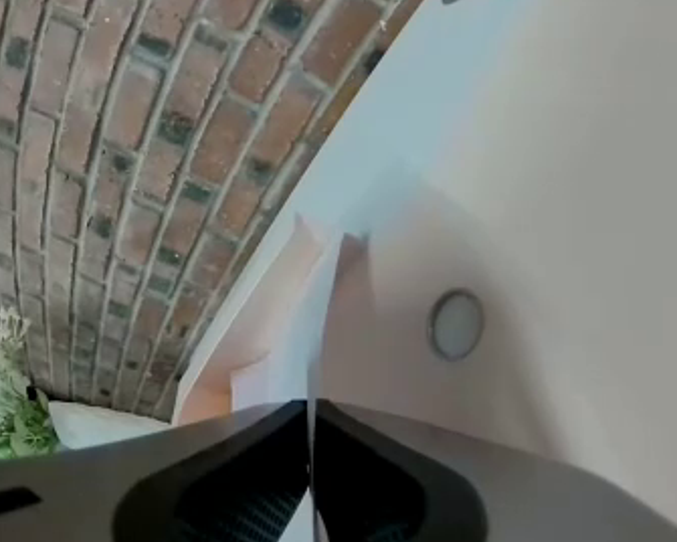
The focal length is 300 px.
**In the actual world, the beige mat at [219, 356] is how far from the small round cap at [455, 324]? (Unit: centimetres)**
Roughly 15.4 centimetres.

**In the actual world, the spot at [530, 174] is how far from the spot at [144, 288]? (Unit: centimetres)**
Roughly 54.5 centimetres.

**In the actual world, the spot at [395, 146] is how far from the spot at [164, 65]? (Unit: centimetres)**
Roughly 28.0 centimetres.

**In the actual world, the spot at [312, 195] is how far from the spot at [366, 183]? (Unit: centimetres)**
Roughly 11.3 centimetres.

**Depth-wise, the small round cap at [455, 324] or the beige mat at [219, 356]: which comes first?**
The small round cap.

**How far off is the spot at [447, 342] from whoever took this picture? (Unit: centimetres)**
Roughly 12.2 centimetres.

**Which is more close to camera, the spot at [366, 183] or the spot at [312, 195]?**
The spot at [366, 183].

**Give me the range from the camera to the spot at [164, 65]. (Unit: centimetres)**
Roughly 26.9 centimetres.

